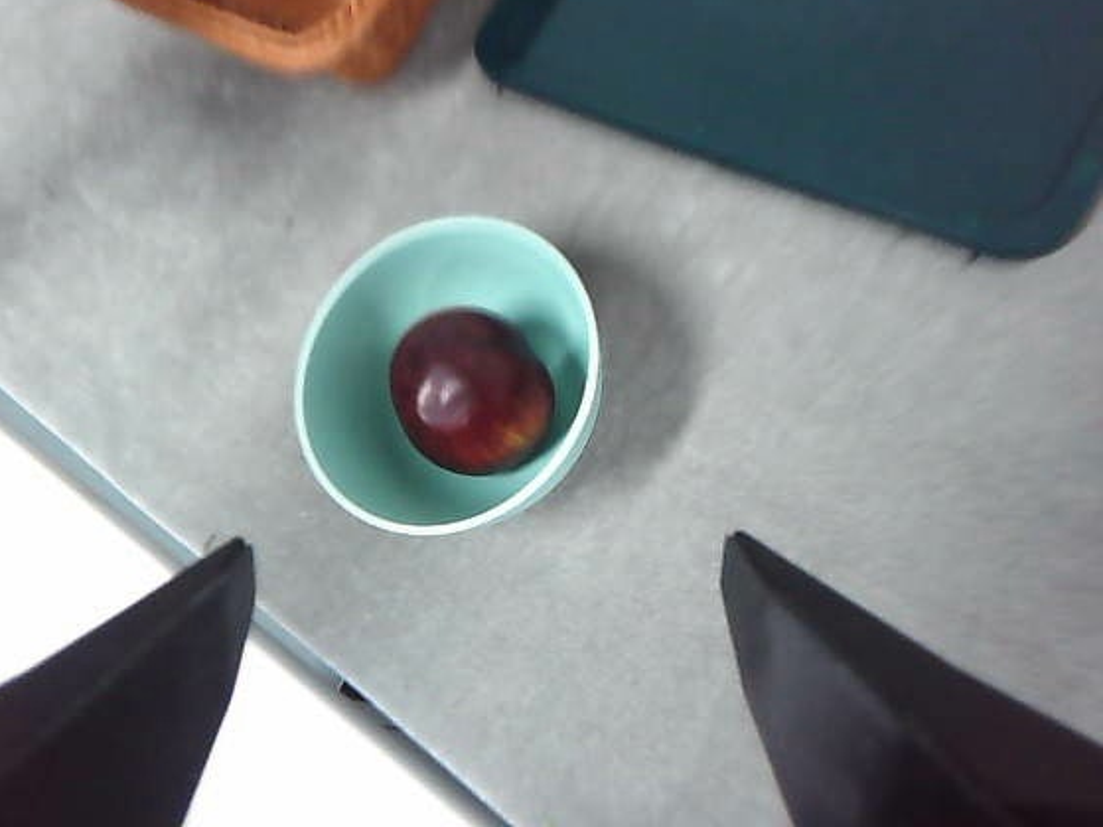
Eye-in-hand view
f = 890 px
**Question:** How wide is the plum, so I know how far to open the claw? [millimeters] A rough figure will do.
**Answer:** 54

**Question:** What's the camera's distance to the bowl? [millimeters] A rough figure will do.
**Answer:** 351

